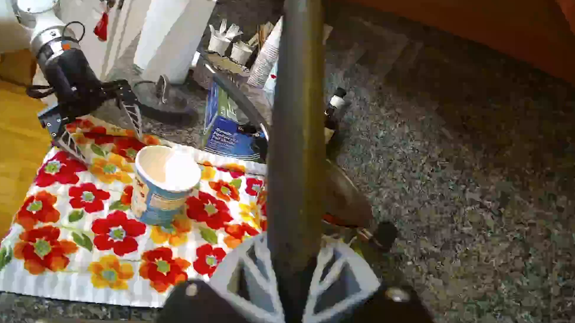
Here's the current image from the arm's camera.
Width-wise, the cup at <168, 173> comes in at 8.1 cm.
